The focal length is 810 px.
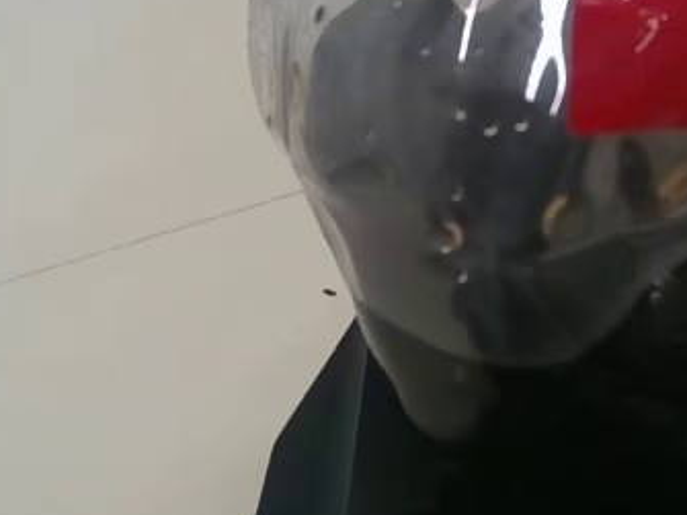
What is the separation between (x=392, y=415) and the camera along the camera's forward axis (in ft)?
0.225

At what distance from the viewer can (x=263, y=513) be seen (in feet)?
0.212

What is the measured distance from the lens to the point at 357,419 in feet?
0.225

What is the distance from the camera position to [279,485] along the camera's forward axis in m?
0.066

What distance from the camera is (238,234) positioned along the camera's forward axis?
0.230 meters

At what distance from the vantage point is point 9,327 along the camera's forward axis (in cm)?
21.1

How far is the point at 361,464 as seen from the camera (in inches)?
2.56

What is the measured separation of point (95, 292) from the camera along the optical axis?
0.716ft
